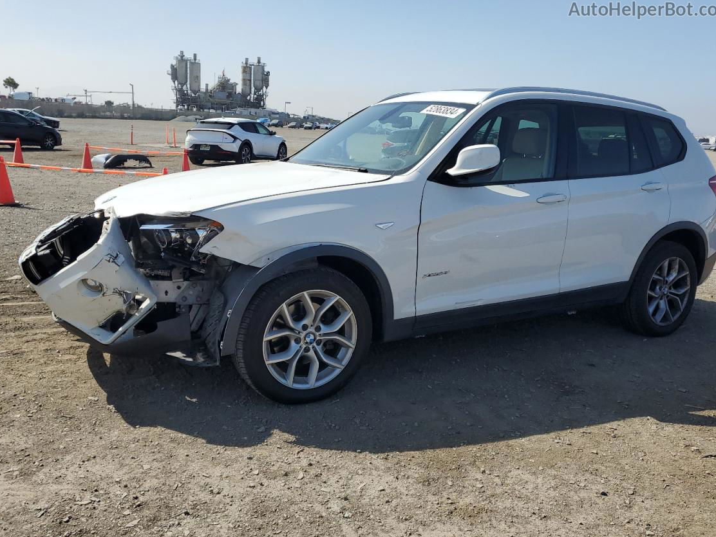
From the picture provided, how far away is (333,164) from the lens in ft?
16.1

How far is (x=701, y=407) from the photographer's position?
4.46 metres

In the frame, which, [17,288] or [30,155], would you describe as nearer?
[17,288]

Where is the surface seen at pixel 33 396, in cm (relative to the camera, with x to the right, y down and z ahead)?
(-192, 76, 408)

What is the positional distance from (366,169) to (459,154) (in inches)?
25.7

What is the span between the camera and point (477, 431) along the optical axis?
394 cm

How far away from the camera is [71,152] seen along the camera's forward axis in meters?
24.6

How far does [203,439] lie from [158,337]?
0.62m

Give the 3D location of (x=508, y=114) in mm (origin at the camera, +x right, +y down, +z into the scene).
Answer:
(1070, -1092, 4845)

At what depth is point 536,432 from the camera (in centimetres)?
398

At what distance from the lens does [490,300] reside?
185 inches

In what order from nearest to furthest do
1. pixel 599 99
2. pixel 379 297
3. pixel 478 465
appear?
1. pixel 478 465
2. pixel 379 297
3. pixel 599 99

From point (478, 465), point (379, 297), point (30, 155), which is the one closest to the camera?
point (478, 465)

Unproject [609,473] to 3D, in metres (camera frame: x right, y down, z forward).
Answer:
(1.30, 1.06, 3.54)

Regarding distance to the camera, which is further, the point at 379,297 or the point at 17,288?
the point at 17,288

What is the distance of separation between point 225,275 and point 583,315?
144 inches

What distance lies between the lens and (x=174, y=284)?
12.8 ft

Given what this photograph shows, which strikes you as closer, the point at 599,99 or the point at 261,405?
the point at 261,405

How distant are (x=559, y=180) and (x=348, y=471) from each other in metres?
2.71

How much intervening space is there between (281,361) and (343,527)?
1.26 metres

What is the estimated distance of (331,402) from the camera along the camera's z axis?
166 inches

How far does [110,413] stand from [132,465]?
2.14 ft

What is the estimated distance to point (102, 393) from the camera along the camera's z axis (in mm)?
4190
